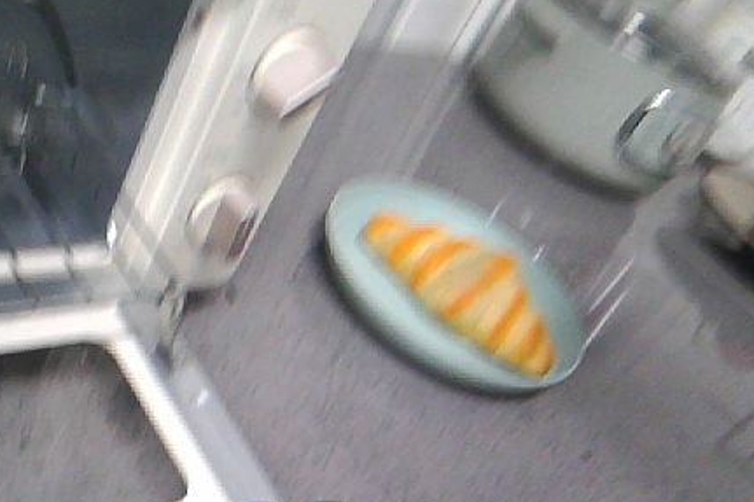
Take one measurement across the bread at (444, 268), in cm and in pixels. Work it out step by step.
True size ≈ 14.2 cm
Edges: (371, 221), (550, 337)
Size in the image = √((550 - 371)² + (337 - 221)²) = 213 px
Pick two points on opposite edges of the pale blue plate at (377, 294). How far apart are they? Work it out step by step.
True size ≈ 19.1 cm
Edges: (330, 206), (574, 368)
Size in the image = √((574 - 330)² + (368 - 206)²) = 293 px
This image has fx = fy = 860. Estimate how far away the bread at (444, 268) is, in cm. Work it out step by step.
Depth = focal length × true size / size in the image = 860 × 14.2 / 213 = 57.3 cm
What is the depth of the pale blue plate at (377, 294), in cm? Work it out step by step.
Depth = focal length × true size / size in the image = 860 × 19.1 / 293 = 56.1 cm
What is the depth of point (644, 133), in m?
0.790
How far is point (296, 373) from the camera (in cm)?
45.4
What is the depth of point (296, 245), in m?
0.548
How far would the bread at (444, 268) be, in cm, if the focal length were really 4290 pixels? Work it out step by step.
Depth = focal length × true size / size in the image = 4290 × 14.2 / 213 = 286.0 cm
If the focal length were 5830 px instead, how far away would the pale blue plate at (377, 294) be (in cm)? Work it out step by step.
Depth = focal length × true size / size in the image = 5830 × 19.1 / 293 = 380.0 cm
